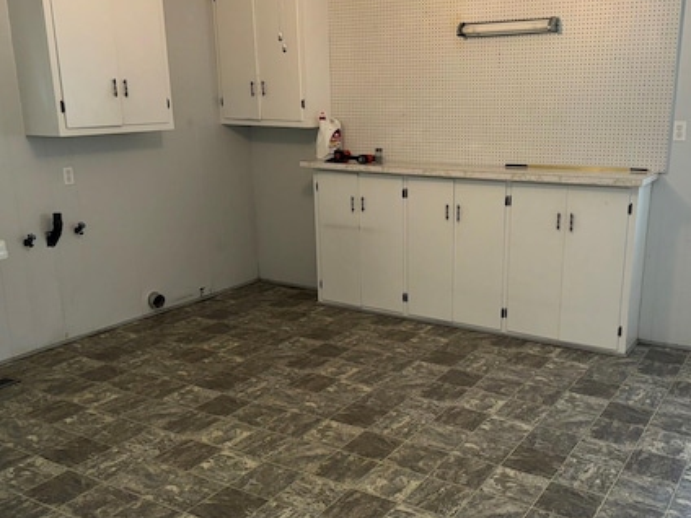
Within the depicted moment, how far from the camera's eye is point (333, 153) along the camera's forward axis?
5.08 metres

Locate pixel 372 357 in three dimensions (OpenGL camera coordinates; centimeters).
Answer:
(17, -59, -416)

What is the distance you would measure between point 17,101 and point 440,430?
9.89ft

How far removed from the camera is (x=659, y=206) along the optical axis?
401cm

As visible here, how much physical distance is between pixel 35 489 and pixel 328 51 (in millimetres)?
3472

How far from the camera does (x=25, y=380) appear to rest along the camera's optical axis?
4011mm

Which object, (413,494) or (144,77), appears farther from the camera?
(144,77)

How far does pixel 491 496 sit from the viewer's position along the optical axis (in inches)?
105

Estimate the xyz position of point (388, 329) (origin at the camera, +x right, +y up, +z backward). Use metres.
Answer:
(0.29, -0.48, -4.64)

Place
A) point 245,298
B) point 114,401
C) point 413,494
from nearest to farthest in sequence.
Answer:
1. point 413,494
2. point 114,401
3. point 245,298

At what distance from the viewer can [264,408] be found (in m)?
3.54

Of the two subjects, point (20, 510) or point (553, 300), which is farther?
point (553, 300)

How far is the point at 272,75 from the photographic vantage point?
16.5 feet

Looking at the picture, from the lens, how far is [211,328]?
480cm

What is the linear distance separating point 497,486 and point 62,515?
167 cm

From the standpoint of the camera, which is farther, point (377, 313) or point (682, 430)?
point (377, 313)

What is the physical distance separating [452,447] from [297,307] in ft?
7.74

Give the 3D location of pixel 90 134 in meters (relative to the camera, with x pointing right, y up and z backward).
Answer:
(-1.49, 0.73, -4.24)

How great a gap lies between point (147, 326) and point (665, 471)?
3.43 m

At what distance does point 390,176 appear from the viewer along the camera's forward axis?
467 centimetres

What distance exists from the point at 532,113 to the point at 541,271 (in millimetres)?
1015

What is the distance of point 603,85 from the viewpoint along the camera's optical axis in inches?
160

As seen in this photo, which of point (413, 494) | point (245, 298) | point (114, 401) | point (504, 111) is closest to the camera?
point (413, 494)
